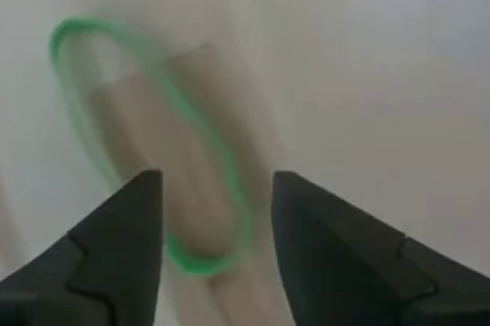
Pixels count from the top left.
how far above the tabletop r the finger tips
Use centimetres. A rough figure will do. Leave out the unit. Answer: 3
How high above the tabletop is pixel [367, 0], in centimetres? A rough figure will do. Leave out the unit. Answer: 0
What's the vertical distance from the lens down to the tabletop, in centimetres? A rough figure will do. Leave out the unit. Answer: 14
